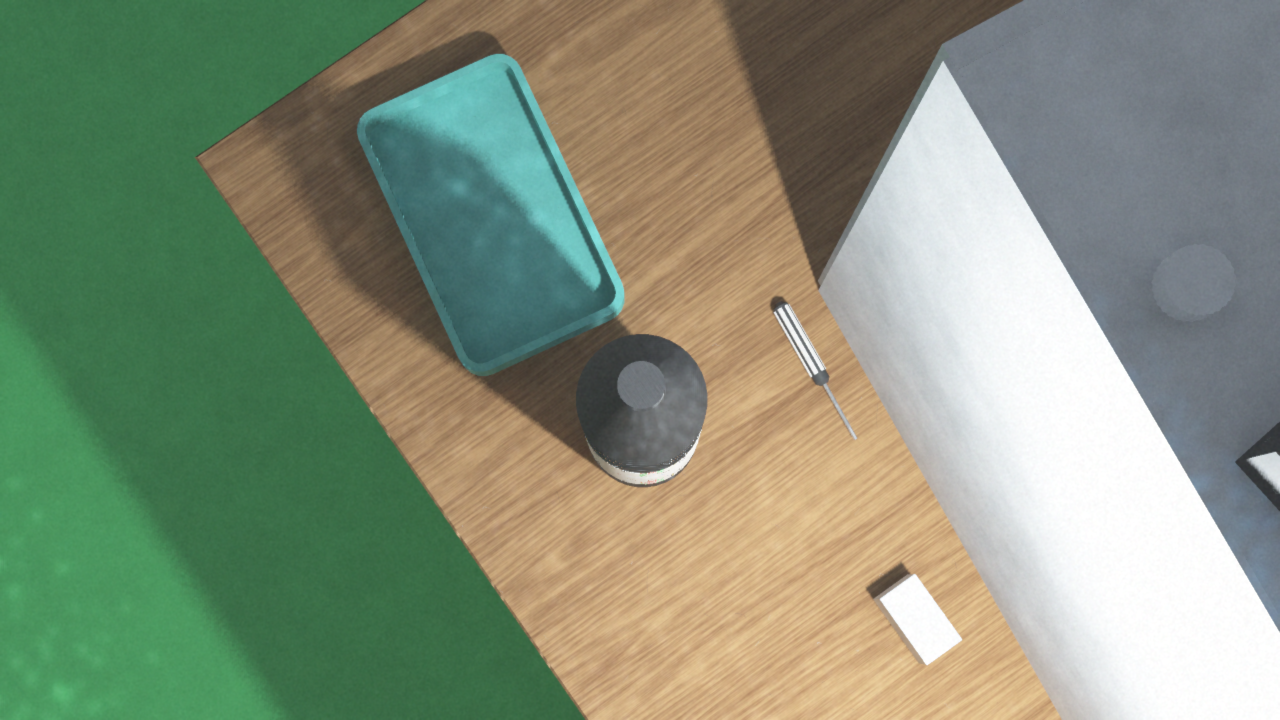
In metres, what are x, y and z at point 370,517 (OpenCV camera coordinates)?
(-0.342, 0.200, 2.281)

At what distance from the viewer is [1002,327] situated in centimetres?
97.4

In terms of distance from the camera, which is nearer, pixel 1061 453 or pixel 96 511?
pixel 1061 453

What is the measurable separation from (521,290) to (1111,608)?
1.865 ft

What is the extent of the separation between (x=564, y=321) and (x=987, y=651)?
1.384 feet

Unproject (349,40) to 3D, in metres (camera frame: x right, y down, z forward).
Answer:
(-0.382, -0.420, 2.366)

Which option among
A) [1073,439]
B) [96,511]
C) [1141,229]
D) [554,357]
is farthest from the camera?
[96,511]

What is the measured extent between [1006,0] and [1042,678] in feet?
1.797

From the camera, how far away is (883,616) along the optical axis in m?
1.409

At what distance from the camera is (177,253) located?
7.639 ft

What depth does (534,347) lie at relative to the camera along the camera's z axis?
4.629 ft

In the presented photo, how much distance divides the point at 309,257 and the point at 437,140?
140mm

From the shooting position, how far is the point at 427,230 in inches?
57.05

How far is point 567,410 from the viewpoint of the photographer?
56.38 inches

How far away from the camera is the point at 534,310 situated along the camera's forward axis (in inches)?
56.69

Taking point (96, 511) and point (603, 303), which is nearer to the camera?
point (603, 303)

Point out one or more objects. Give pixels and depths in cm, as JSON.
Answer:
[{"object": "box", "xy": [917, 619], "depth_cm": 136.6}, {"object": "bottle", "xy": [642, 408], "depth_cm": 111.9}]

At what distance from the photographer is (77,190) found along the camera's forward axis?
7.678 ft
